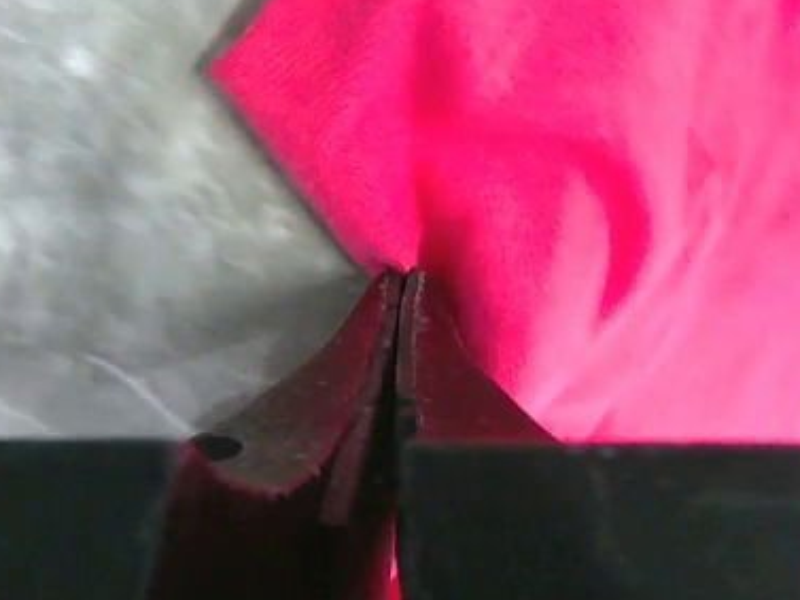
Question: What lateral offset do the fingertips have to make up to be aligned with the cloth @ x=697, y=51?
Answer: right by 52 mm

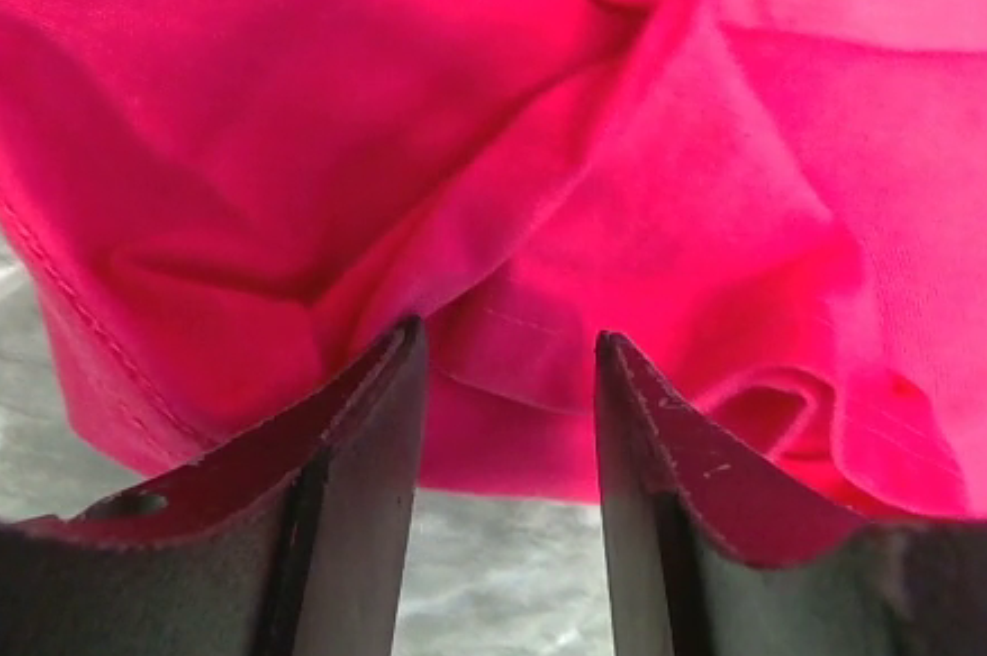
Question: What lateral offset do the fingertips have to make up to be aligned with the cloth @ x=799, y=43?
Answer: right by 54 mm

